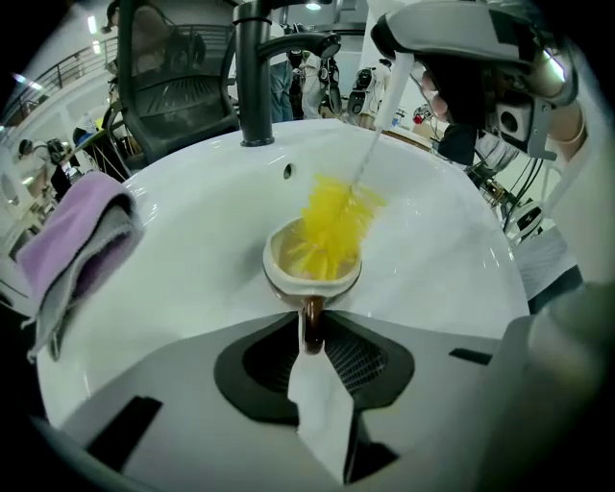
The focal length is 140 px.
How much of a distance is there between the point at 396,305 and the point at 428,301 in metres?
0.057

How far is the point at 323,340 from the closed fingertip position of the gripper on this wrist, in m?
0.024

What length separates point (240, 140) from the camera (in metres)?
0.169

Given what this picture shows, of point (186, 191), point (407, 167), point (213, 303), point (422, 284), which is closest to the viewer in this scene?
point (186, 191)

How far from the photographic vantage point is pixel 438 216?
239 mm

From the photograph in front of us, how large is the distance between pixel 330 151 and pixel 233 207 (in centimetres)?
18.1

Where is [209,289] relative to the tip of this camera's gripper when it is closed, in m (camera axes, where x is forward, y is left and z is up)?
(0.026, 0.115, 0.002)

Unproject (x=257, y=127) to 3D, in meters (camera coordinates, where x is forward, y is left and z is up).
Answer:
(0.147, 0.064, 0.144)

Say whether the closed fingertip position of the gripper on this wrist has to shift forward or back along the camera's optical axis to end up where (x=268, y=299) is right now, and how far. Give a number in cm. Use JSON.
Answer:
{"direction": "forward", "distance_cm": 4.9}

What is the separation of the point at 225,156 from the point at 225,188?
0.060 metres

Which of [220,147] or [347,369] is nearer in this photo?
[347,369]

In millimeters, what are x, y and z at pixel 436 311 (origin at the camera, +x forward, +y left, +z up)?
(153, -180, -97)

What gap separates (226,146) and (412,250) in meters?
0.323

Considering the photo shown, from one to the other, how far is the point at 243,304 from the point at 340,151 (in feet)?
0.926

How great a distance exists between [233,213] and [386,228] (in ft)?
0.778

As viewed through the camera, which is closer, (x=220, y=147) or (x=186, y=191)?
(x=186, y=191)

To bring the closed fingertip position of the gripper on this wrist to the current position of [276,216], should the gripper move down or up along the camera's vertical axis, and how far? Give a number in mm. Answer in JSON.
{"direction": "up", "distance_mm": 87}

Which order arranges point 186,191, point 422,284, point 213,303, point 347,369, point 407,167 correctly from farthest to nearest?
1. point 407,167
2. point 422,284
3. point 213,303
4. point 186,191
5. point 347,369

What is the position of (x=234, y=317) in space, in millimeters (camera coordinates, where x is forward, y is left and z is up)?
(140, 82, -83)

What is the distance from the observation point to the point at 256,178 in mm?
141

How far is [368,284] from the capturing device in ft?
0.584

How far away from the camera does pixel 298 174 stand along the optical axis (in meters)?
0.185

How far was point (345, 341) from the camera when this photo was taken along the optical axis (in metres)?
0.077

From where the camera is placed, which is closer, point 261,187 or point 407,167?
point 261,187

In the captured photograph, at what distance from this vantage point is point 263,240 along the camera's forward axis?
0.576ft

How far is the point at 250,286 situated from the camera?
0.162 m

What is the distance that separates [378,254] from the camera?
0.207 meters
